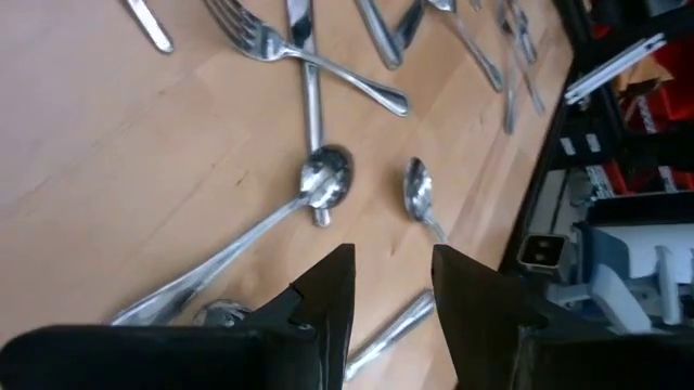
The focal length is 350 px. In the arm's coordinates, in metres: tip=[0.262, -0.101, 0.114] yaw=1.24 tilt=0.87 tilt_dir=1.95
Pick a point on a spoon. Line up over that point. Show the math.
Spoon: pixel (329, 167)
Spot straight below the gripper: (229, 260)
Error right in the picture ~ 0.063 m
Error up in the picture ~ 0.063 m
Picture right, in the arm's axes = (cos(yaw), sin(yaw)) = (cos(1.24), sin(1.24)) = (0.325, 0.946)
Picture up, in the arm's axes = (-sin(yaw), cos(yaw)) = (-0.946, 0.325)
Move = error right * picture right + error up * picture up = 0.063 * (0.325, 0.946) + 0.063 * (-0.946, 0.325) = (-0.039, 0.080) m
Goal = tip + move = (0.262, -0.101) + (-0.039, 0.080) = (0.223, -0.021) m
Length of the move = sqrt((-0.039)**2 + 0.080**2) = 0.089 m
Lined up before moving (within 0.02 m)? 0.089 >= 0.02, so no
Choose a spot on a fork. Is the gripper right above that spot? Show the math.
Fork: pixel (258, 41)
Spot straight below the gripper: (229, 260)
Error right in the picture ~ 0.008 m
Error up in the picture ~ 0.135 m
Picture right, in the arm's axes = (cos(yaw), sin(yaw)) = (cos(1.24), sin(1.24)) = (0.325, 0.946)
Picture up, in the arm's axes = (-sin(yaw), cos(yaw)) = (-0.946, 0.325)
Move = error right * picture right + error up * picture up = 0.008 * (0.325, 0.946) + 0.135 * (-0.946, 0.325) = (-0.125, 0.051) m
Goal = tip + move = (0.262, -0.101) + (-0.125, 0.051) = (0.137, -0.050) m
Length of the move = sqrt((-0.125)**2 + 0.051**2) = 0.135 m
Lined up (within 0.02 m)? 0.135 >= 0.02, so no
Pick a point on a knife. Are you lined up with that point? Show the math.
Knife: pixel (301, 39)
Spot straight below the gripper: (229, 260)
Error right in the picture ~ 0.039 m
Error up in the picture ~ 0.149 m
Picture right, in the arm's axes = (cos(yaw), sin(yaw)) = (cos(1.24), sin(1.24)) = (0.325, 0.946)
Picture up, in the arm's axes = (-sin(yaw), cos(yaw)) = (-0.946, 0.325)
Move = error right * picture right + error up * picture up = 0.039 * (0.325, 0.946) + 0.149 * (-0.946, 0.325) = (-0.128, 0.085) m
Goal = tip + move = (0.262, -0.101) + (-0.128, 0.085) = (0.134, -0.016) m
Length of the move = sqrt((-0.128)**2 + 0.085**2) = 0.154 m
Lined up (within 0.02 m)? 0.154 >= 0.02, so no
